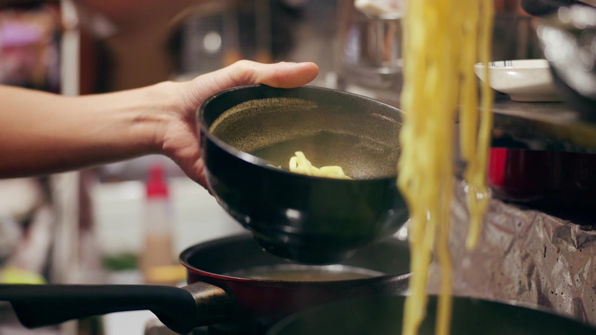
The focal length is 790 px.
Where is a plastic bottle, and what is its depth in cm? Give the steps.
Position in the image: (157, 224)
Endpoints: (156, 283), (159, 165)
Size in the image = √((159 − 156)² + (283 − 165)²) = 118 px
Actual size ≈ 19.3 cm
Depth = focal length × actual size / size in the image = 790 × 19.3 / 118 = 129.2 cm
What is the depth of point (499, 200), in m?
0.736
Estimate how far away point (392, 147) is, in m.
0.639
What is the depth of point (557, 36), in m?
0.512
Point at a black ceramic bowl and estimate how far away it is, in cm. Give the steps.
Position in the image: (298, 196)
Endpoints: (198, 119), (406, 216)
Size in the image = √((406 − 198)² + (216 − 119)²) = 230 px
Actual size ≈ 16.7 cm
Depth = focal length × actual size / size in the image = 790 × 16.7 / 230 = 57.4 cm
